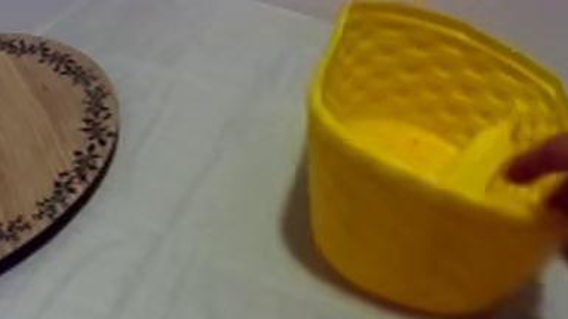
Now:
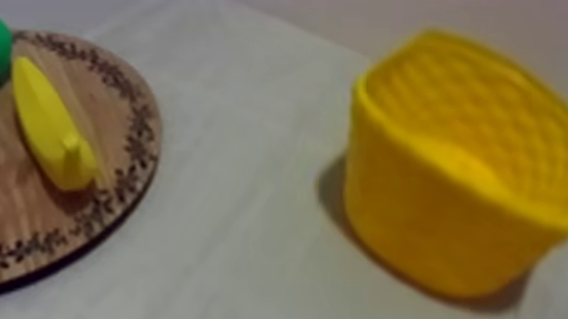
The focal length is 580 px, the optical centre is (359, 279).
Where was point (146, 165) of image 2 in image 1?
[105, 142]
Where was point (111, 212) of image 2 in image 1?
[74, 192]
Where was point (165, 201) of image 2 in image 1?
[128, 175]
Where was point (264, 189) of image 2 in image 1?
[229, 152]
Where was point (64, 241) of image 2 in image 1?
[28, 226]
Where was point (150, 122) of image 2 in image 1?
[106, 102]
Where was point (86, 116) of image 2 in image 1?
[41, 106]
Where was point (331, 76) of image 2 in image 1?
[285, 39]
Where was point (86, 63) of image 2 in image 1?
[36, 56]
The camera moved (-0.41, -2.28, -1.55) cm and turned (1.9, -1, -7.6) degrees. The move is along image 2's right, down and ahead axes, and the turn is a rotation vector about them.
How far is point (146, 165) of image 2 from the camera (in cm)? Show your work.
Same point in image 1: (105, 142)
Lens distortion: too large to triangulate
Estimated depth ≈ 38.2 cm
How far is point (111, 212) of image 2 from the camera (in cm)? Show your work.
Same point in image 1: (74, 192)
Lens distortion: too large to triangulate
Estimated depth ≈ 34.5 cm
